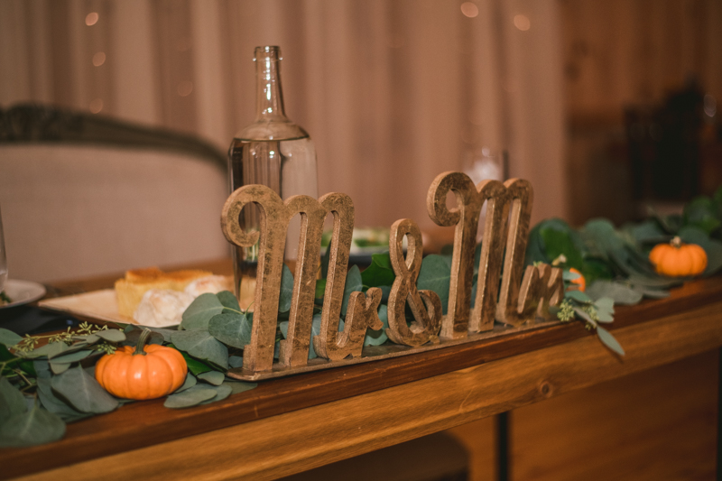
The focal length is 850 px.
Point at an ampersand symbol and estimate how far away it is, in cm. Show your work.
Pixel: (409, 290)
Endpoints: (402, 219), (416, 345)
Apparent size = sqrt((416 - 402)**2 + (345 - 219)**2) = 127 px
True size ~ 11.9 cm
Depth = focal length * true size / apparent size = 850 * 11.9 / 127 = 79.6 cm
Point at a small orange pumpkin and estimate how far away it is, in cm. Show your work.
Pixel: (142, 370)
Endpoints: (96, 374), (187, 366)
Apparent size = sqrt((187 - 96)**2 + (374 - 366)**2) = 91 px
True size ~ 7.7 cm
Depth = focal length * true size / apparent size = 850 * 7.7 / 91 = 71.9 cm
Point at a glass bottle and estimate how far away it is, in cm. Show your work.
Pixel: (270, 165)
Endpoints: (252, 308), (279, 48)
Apparent size = sqrt((279 - 252)**2 + (308 - 48)**2) = 261 px
True size ~ 28.1 cm
Depth = focal length * true size / apparent size = 850 * 28.1 / 261 = 91.5 cm
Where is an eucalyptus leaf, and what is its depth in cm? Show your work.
Pixel: (83, 392)
Endpoints: (53, 376), (115, 408)
Apparent size = sqrt((115 - 53)**2 + (408 - 376)**2) = 70 px
True size ~ 5.6 cm
Depth = focal length * true size / apparent size = 850 * 5.6 / 70 = 68.0 cm
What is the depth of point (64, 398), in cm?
68.5
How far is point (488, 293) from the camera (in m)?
0.862
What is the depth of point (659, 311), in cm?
97.8
